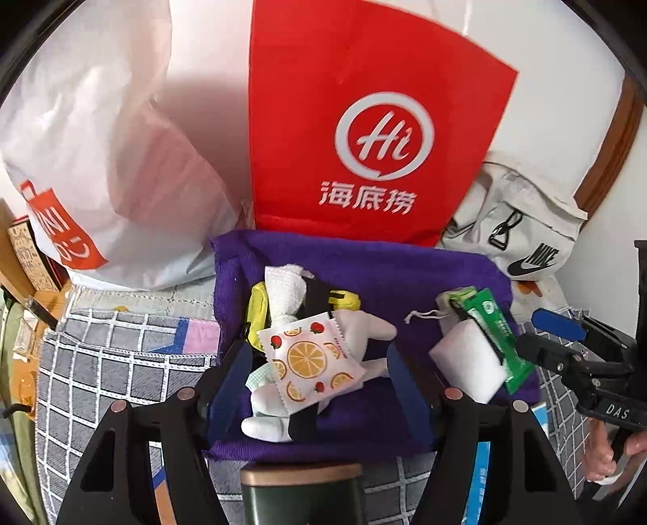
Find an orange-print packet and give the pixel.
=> (x=309, y=360)
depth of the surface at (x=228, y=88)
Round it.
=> 8 in
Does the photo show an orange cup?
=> No
